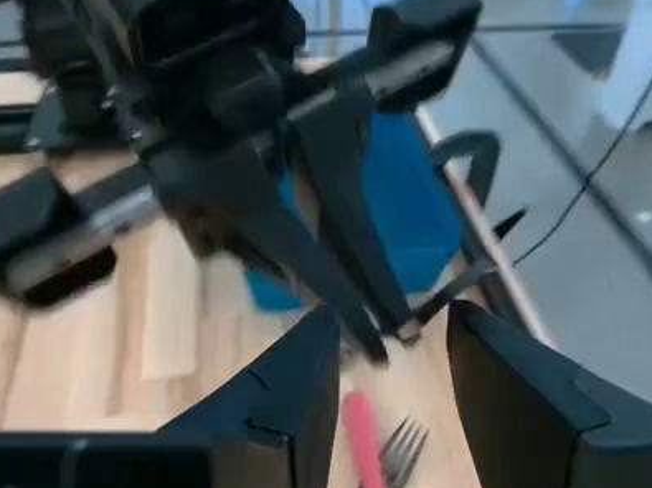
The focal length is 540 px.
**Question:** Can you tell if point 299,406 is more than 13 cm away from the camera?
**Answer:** no

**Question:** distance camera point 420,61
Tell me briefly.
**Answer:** The camera is 19.0 cm from point 420,61.

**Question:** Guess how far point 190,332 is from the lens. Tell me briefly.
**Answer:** Estimated at 44.7 cm.

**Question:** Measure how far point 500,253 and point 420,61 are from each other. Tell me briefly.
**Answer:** Best guess: 35.0 cm.

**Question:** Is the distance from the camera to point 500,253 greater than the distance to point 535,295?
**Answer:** no

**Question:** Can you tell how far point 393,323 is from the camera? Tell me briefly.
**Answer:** It's about 16.2 cm away.

